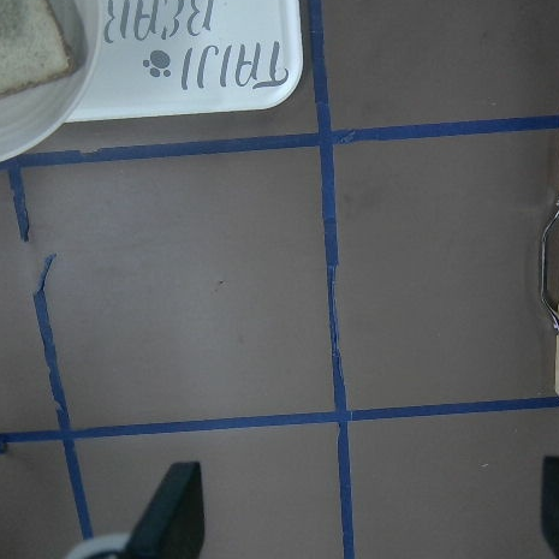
The gripper-frame move from the fingertips to the bread near (x=29, y=53) is nineteen centimetres to the left, sixteen centimetres up and eighteen centimetres forward.
